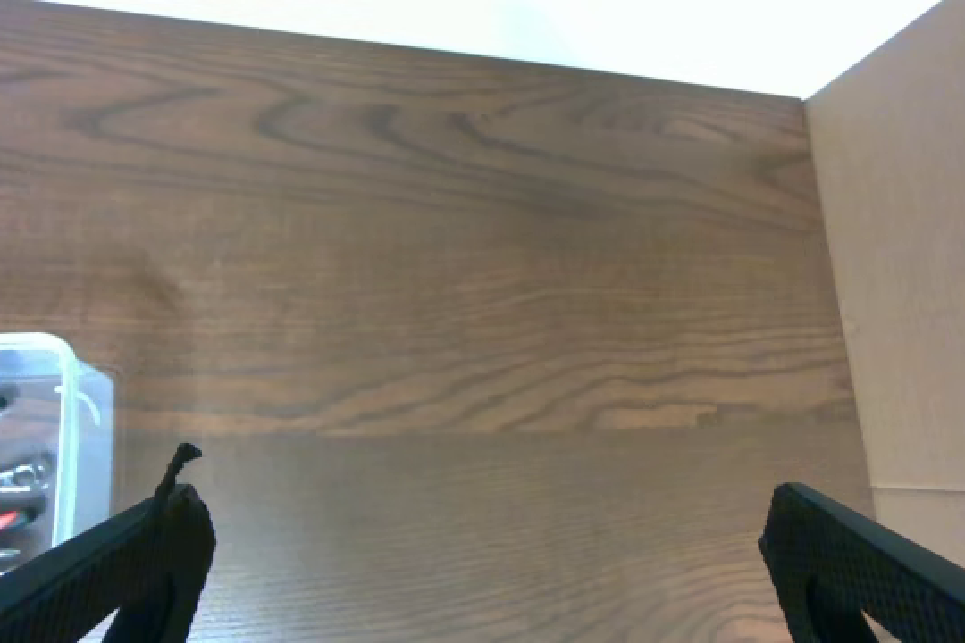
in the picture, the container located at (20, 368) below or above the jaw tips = above
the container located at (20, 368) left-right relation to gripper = left
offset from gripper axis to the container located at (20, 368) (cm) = left by 31 and down by 12
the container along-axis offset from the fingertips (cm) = 26
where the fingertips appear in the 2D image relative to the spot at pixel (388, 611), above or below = above
